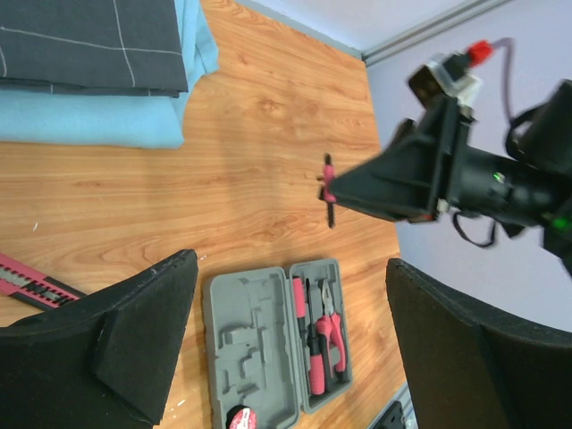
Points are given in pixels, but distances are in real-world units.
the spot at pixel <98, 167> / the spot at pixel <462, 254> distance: 0.734 m
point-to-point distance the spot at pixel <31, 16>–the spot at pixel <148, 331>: 0.286 m
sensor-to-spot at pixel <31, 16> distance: 0.259 m
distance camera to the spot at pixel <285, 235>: 0.515 m
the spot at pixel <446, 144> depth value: 0.275 m
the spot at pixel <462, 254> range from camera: 0.778 m
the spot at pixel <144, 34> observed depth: 0.330 m
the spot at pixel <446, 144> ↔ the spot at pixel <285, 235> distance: 0.286 m
